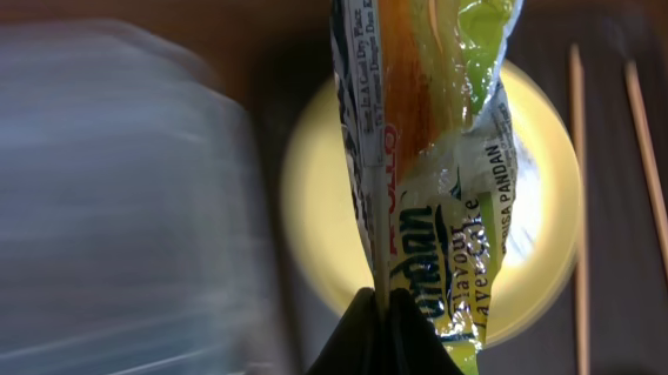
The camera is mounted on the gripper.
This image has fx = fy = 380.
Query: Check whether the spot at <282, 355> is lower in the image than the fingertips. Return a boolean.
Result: true
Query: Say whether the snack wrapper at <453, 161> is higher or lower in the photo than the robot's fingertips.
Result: higher
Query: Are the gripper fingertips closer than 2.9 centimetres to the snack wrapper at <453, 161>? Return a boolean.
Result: false
